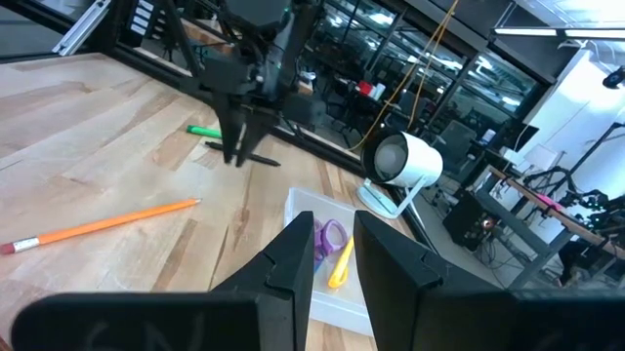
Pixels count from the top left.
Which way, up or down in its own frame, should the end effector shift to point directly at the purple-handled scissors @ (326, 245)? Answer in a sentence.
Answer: It's down.
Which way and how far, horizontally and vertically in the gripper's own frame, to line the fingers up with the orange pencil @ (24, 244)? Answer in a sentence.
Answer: Move the gripper 22.6 centimeters to the left and 7.6 centimeters down.
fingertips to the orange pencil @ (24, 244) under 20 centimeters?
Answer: No
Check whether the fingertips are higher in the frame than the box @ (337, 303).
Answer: Yes.
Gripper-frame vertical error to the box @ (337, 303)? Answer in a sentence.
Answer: The up/down move of the end effector in its own frame that lines it up with the box @ (337, 303) is 16.7 centimeters down.
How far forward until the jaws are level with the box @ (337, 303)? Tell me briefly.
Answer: Estimated 14.5 centimeters.
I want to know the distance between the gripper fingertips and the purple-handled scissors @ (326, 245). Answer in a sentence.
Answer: Distance is 32.4 centimeters.
